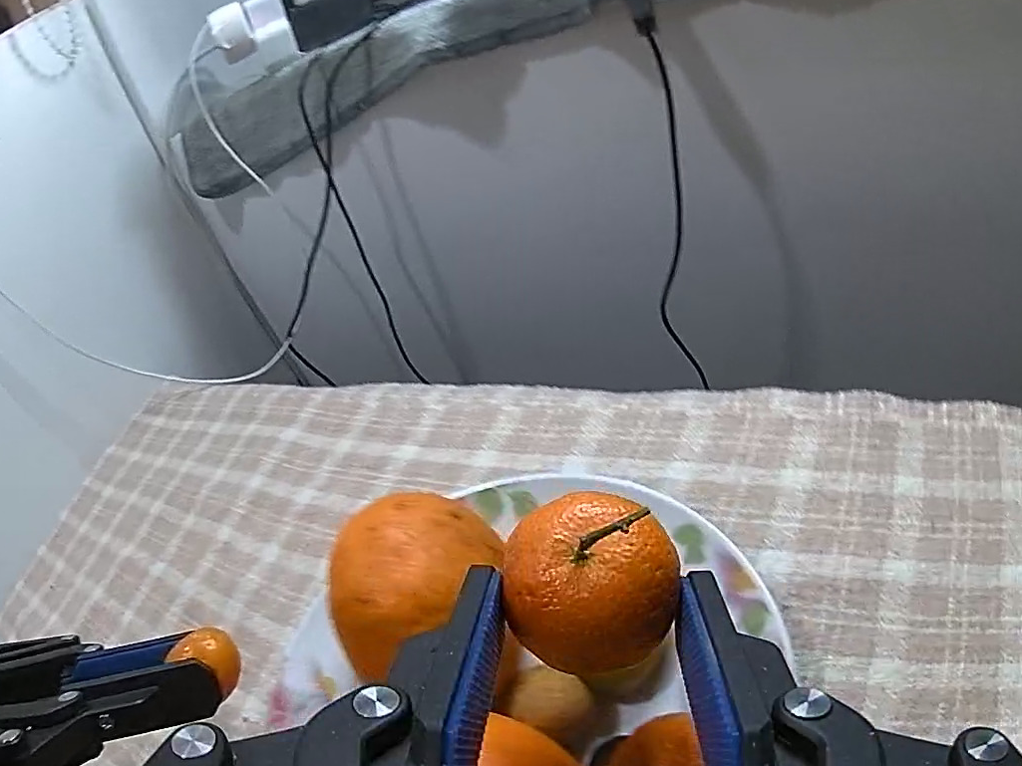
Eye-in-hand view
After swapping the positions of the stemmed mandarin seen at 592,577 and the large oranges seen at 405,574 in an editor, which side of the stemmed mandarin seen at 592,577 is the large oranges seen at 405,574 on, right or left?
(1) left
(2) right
2
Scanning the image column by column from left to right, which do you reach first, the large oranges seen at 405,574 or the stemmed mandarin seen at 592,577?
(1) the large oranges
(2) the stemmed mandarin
1
